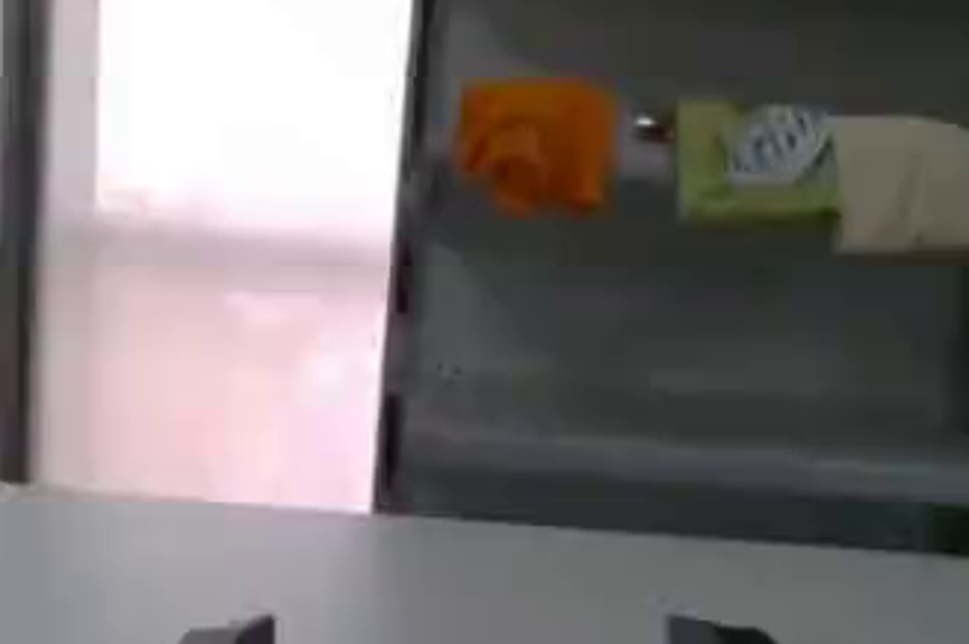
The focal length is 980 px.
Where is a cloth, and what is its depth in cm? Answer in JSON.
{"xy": [536, 140], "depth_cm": 111.8}
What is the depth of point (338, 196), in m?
1.717
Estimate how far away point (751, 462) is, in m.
1.199
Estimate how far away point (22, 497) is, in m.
0.630
